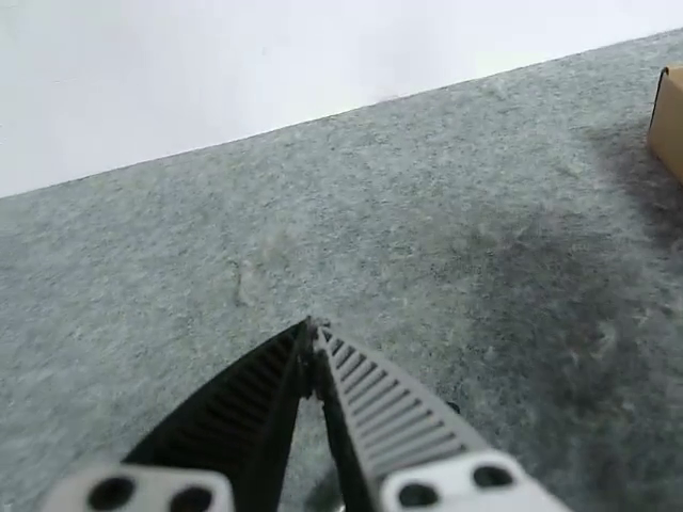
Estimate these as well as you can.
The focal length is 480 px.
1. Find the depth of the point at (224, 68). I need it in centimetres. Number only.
42.3
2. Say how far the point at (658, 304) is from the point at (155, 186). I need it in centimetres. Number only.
39.0
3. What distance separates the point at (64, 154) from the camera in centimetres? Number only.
47.1
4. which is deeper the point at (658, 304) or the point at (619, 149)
point at (619, 149)
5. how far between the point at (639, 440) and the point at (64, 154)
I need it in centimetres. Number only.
50.8
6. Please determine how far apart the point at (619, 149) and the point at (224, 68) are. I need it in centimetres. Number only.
31.8
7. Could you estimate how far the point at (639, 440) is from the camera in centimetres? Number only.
18.3
